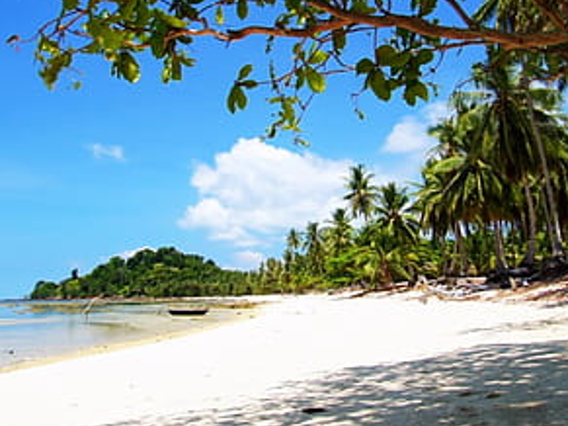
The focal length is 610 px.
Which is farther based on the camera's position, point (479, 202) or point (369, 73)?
point (479, 202)

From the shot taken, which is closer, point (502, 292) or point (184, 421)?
point (184, 421)

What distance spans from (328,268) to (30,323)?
3249 centimetres

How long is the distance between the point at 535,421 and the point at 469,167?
29.4 meters

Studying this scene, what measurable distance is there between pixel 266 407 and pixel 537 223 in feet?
130

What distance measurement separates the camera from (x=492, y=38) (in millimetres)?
3330

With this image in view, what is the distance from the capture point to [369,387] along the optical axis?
5400 millimetres

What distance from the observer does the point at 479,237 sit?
52321 millimetres

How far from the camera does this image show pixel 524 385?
447cm

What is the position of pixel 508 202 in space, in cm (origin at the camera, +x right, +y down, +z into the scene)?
(1182, -70, 3165)

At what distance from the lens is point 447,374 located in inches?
218

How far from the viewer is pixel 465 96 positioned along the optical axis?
1169 inches

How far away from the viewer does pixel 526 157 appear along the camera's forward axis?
26169 millimetres

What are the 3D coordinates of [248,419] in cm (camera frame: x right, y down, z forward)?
(-24, 152, 486)

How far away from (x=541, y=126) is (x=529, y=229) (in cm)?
488

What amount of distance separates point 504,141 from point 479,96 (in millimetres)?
4035

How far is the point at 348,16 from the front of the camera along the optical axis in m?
3.14

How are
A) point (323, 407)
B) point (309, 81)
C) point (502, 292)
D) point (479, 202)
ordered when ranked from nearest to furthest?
point (309, 81) → point (323, 407) → point (502, 292) → point (479, 202)

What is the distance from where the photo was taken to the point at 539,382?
14.9ft

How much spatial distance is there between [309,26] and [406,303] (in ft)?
76.6

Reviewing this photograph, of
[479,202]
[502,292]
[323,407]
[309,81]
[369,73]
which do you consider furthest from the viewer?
[479,202]

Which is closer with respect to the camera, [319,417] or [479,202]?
[319,417]

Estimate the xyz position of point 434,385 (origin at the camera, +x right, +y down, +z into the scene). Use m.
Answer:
(1.22, 1.34, 5.03)
